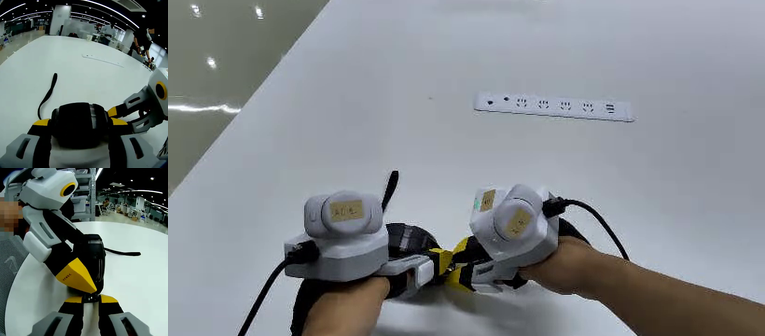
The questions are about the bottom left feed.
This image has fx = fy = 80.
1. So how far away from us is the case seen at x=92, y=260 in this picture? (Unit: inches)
3.7 in.
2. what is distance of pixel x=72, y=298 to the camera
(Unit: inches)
3.3 in.
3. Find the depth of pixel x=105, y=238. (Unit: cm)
28.5 cm.
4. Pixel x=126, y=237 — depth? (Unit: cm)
29.1 cm.
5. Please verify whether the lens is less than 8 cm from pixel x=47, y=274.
No.
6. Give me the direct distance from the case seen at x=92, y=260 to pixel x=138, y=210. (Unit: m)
4.873 m.
